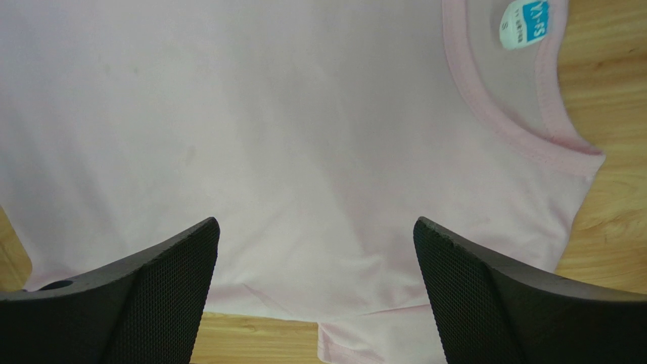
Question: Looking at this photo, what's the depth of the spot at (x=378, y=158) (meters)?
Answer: 0.243 m

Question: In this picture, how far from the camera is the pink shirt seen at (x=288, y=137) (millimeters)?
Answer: 256 mm

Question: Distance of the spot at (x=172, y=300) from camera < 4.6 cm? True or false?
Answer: false

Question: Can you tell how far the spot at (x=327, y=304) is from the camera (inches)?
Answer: 11.9 in

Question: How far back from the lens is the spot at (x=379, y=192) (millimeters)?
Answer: 251 mm

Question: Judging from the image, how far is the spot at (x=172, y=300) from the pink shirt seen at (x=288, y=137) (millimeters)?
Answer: 173 mm

